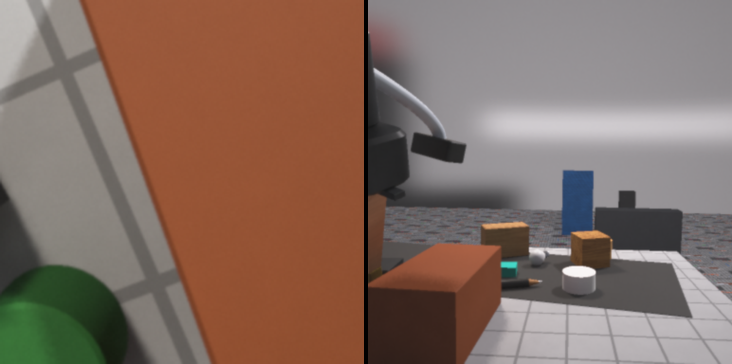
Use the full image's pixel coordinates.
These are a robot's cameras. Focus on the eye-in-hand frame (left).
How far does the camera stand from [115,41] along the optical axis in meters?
0.103

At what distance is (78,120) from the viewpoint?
0.178 meters

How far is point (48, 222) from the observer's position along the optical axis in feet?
0.595

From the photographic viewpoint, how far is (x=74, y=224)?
181 mm

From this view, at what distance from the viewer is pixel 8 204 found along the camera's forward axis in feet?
0.594

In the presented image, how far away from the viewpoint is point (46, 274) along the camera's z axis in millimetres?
173

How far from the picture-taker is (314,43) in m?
0.102
